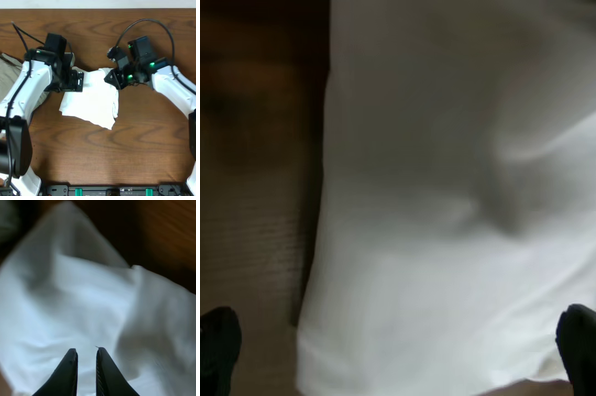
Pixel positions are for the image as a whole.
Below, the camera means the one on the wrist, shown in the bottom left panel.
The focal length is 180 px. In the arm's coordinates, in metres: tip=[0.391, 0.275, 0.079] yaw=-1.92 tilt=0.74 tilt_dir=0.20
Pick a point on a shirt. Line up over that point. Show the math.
Shirt: at (78, 292)
Going straight down, the gripper lands at: (121, 349)
Offset right in the picture ~ -0.038 m
Offset up in the picture ~ 0.053 m
Picture right, in the arm's axes = (cos(yaw), sin(yaw)) = (cos(-1.92), sin(-1.92)) = (-0.342, -0.940)
Picture up, in the arm's axes = (-sin(yaw), cos(yaw)) = (0.940, -0.342)
Move = offset right * picture right + offset up * picture up = -0.038 * (-0.342, -0.940) + 0.053 * (0.940, -0.342) = (0.063, 0.018) m
Target = tip + move = (0.391, 0.275) + (0.063, 0.018) = (0.454, 0.293) m
Distance to move = sqrt(0.063**2 + 0.018**2) = 0.066 m
Already lined up (within 0.02 m)? 0.066 >= 0.02, so no
